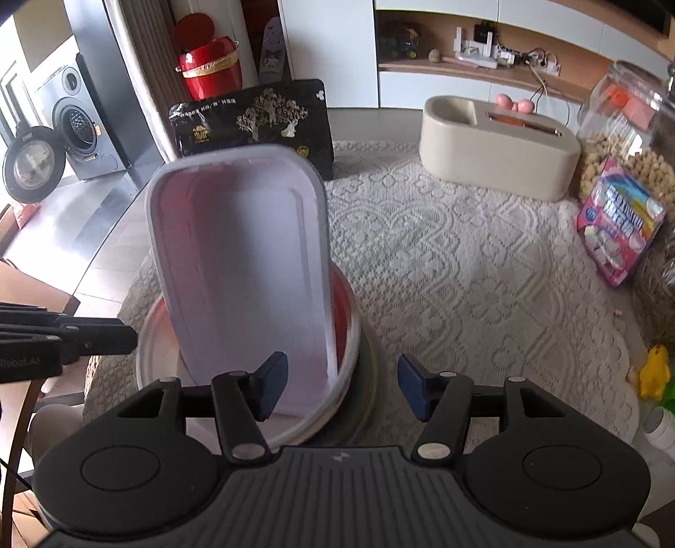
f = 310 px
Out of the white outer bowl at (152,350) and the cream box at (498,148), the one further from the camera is the cream box.
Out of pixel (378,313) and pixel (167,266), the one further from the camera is pixel (378,313).
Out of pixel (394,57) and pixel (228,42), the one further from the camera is pixel (394,57).
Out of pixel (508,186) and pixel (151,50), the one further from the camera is pixel (151,50).
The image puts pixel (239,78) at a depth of 116.7 centimeters.
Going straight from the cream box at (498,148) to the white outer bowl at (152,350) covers 44.6 centimeters.
